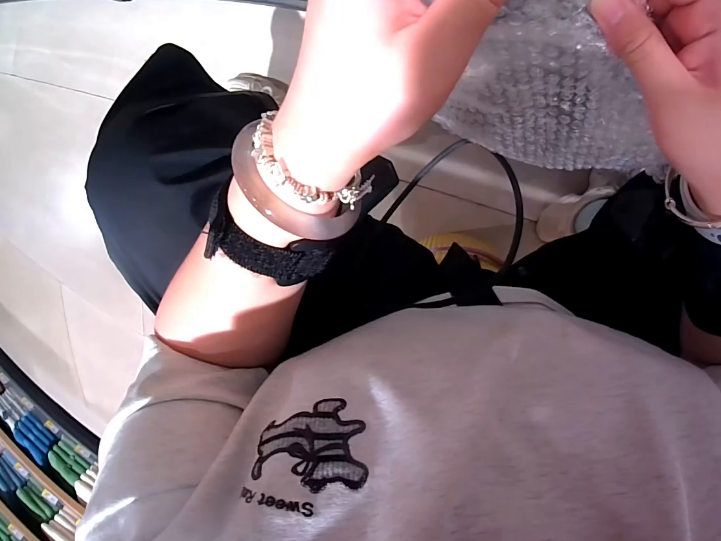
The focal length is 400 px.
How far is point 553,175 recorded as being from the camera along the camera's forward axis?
621 mm

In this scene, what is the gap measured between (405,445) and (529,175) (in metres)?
0.604

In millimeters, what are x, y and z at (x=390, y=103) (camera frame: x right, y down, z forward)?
(9, -51, 115)

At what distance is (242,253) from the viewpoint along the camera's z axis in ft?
0.587

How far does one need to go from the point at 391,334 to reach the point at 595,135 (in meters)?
0.151

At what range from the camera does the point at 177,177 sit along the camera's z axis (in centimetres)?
23.7

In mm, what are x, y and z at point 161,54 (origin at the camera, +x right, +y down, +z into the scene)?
(-222, -220, 344)

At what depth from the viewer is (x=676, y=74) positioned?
90 mm

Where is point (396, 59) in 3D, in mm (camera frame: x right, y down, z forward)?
(10, -62, 105)

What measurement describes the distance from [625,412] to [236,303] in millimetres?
203

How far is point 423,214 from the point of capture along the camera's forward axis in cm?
71.7

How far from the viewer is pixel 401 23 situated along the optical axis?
10.4 cm

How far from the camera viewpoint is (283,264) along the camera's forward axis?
0.184 meters

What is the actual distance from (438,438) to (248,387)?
12.4cm

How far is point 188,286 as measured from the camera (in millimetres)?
221

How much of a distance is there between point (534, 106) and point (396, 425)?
0.528ft

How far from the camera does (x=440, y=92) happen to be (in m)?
0.115
